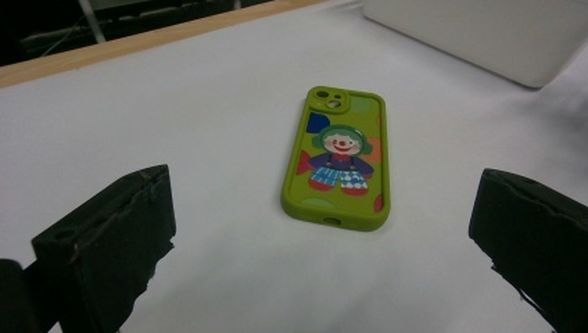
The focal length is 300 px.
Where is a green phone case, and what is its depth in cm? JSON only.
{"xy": [336, 189], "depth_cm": 21.4}
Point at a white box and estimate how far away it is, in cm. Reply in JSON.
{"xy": [522, 38], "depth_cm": 31.5}
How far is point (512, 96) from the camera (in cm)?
32.5
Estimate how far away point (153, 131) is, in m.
0.266
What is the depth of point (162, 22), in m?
1.889
